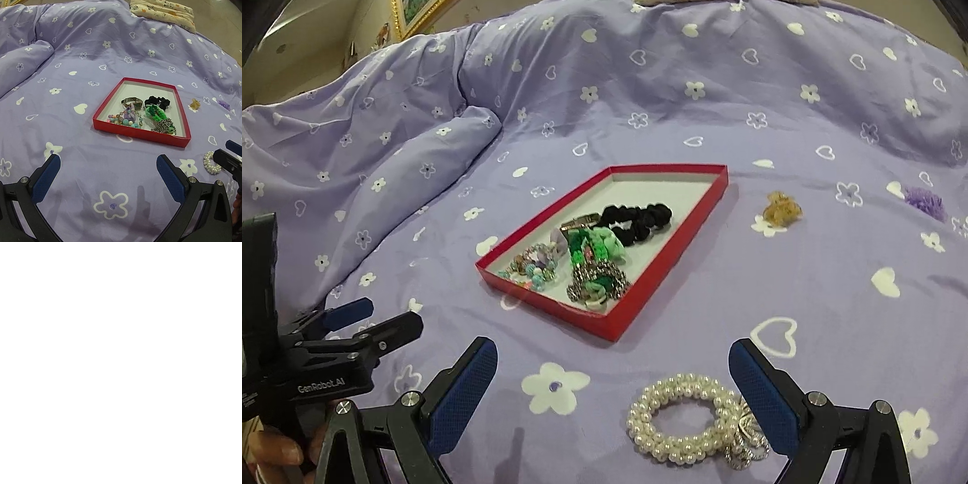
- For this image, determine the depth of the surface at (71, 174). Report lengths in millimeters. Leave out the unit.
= 151
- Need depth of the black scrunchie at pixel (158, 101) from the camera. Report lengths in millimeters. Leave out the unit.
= 345
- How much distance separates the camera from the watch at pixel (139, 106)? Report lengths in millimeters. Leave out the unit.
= 313
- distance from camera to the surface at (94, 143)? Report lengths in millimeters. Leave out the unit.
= 211
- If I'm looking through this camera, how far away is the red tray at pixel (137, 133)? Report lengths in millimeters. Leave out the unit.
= 226
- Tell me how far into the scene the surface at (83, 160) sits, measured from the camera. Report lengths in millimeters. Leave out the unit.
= 176
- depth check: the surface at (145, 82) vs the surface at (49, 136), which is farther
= surface at (145, 82)
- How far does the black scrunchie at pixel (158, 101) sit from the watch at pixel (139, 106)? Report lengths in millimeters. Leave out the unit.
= 79
